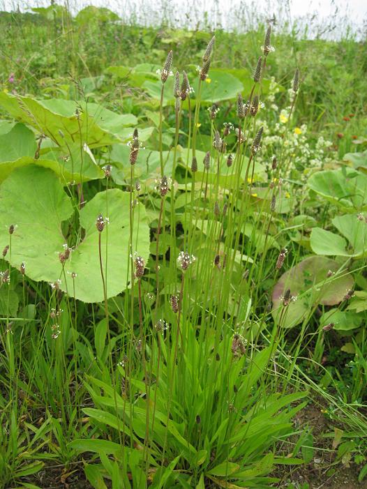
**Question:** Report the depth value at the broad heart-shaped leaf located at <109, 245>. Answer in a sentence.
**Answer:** The broad heart-shaped leaf located at <109, 245> lies at roughly 1.30 m from the camera.

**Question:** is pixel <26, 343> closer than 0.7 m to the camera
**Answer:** Nope

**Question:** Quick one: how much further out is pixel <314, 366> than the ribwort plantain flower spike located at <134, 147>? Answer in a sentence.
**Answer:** From the camera, pixel <314, 366> is more distant than the ribwort plantain flower spike located at <134, 147> by 0.50 m.

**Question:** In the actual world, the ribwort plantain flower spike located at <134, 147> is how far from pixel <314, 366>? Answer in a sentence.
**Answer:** The distance separating the ribwort plantain flower spike located at <134, 147> and pixel <314, 366> is roughly 0.67 m.

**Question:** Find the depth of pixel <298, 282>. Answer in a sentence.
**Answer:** Along the camera's viewing axis, pixel <298, 282> is 1.43 m out.

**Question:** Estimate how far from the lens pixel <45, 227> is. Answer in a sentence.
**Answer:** The z-distance from the camera to pixel <45, 227> is 1.31 m.

